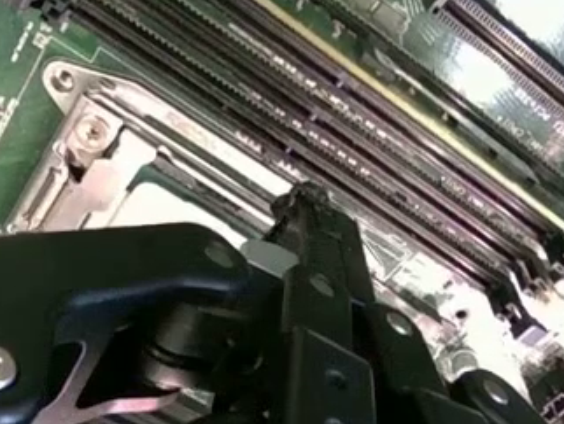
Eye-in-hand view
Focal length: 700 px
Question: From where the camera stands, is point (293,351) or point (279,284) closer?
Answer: Point (293,351).

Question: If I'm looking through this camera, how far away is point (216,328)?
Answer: About 0.110 meters.

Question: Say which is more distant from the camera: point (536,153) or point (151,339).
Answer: Point (536,153).

